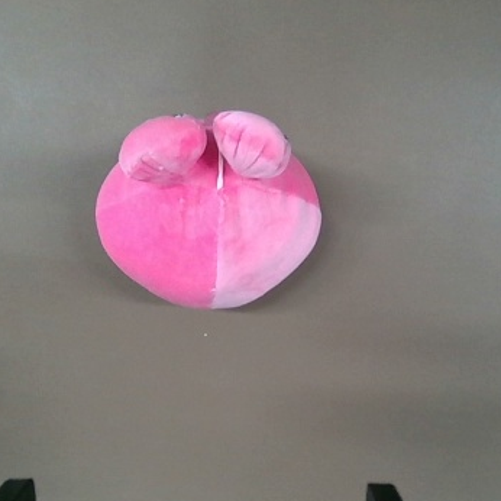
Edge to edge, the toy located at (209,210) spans eighteen centimetres.
